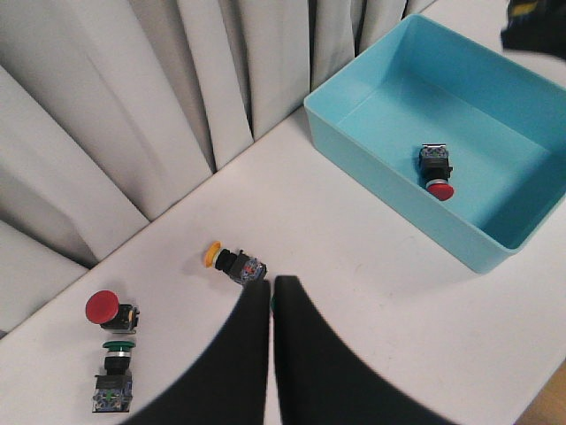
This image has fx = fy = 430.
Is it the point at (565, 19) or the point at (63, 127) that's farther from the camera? the point at (63, 127)
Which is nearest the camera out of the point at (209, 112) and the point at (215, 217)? the point at (209, 112)
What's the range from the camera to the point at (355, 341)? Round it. 52 centimeters
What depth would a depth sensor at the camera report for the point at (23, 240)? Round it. 48 centimeters
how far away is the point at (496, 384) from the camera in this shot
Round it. 48 centimeters
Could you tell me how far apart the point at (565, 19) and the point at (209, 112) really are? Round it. 37 centimeters
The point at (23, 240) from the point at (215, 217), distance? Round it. 24 centimeters
